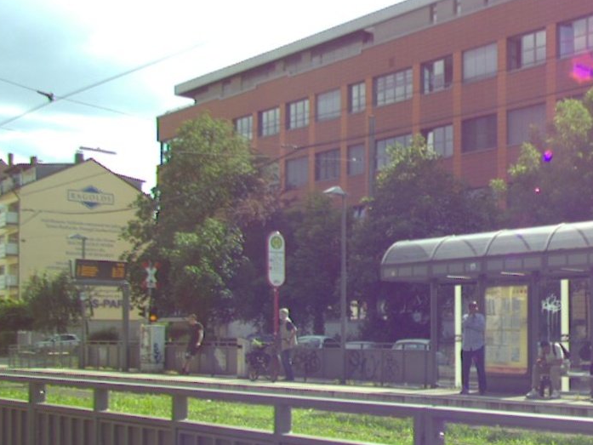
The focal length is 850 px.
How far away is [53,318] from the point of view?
57292 millimetres

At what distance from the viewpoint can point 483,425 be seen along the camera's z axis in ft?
44.5

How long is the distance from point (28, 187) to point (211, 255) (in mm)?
50579

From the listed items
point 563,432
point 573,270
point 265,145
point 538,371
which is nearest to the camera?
point 563,432

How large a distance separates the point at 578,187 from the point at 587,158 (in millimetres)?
1058

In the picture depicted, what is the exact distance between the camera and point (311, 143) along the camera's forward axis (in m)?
63.9

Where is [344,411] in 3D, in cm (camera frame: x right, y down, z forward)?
(91, 355, 1643)

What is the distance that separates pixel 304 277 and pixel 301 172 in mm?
25589

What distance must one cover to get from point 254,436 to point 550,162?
22038 millimetres

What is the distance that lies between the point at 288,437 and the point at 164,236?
3728 cm

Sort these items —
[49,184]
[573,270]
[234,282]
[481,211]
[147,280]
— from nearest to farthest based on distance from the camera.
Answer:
[573,270], [481,211], [234,282], [147,280], [49,184]

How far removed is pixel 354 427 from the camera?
1384 cm

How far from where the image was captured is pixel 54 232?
86.5 metres

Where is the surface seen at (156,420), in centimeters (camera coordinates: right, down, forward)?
(-243, 345, 1577)

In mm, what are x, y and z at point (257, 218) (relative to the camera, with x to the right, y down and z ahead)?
(-1780, -146, 43222)

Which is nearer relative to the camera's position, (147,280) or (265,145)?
(147,280)

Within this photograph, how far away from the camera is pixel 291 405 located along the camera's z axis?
58.3 ft

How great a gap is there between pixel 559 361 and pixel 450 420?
223cm

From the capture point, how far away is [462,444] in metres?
11.3

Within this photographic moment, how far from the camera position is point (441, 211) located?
3473 cm

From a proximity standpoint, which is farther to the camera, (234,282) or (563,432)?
(234,282)

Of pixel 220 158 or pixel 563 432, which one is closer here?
pixel 563 432

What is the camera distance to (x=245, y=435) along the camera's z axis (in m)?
12.7
